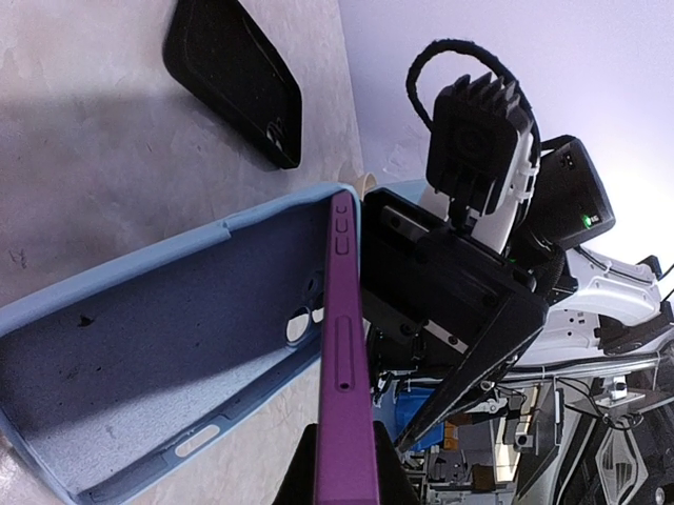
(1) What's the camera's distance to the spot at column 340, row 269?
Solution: 11.2 centimeters
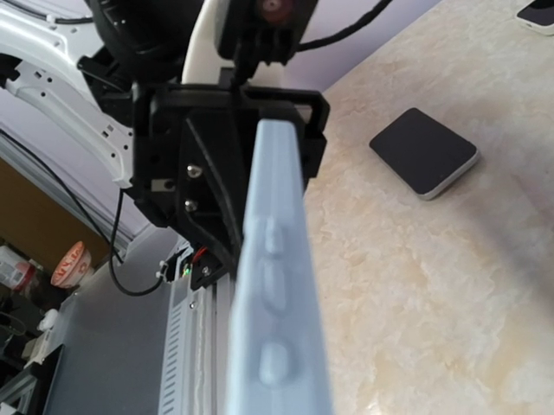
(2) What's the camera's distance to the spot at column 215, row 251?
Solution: 20.7 centimeters
